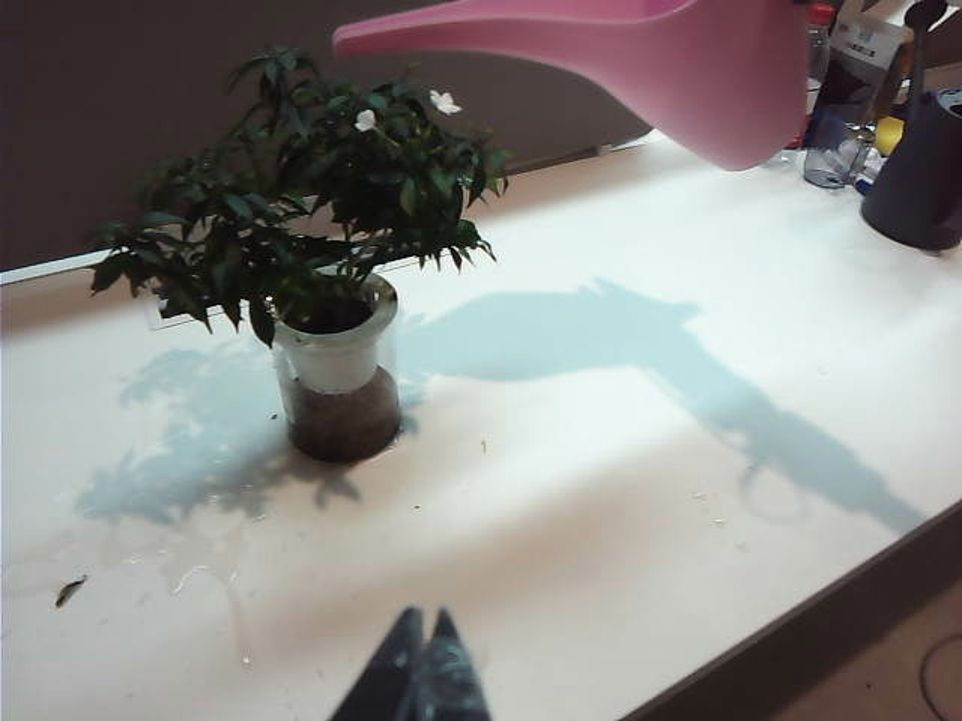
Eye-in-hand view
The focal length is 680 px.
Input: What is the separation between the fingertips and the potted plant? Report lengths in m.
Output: Approx. 0.353 meters
